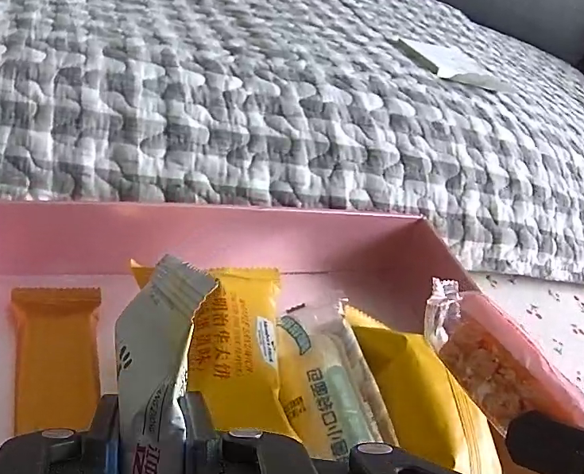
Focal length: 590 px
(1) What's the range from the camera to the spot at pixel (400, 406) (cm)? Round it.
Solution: approx. 24 centimeters
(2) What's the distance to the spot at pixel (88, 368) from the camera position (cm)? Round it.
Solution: approx. 23 centimeters
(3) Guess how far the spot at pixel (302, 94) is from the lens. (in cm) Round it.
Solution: approx. 38 centimeters
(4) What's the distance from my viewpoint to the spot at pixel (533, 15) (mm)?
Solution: approx. 906 millimeters
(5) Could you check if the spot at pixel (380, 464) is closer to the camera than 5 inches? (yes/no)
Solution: yes
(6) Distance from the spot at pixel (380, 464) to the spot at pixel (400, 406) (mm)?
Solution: approx. 157 millimeters
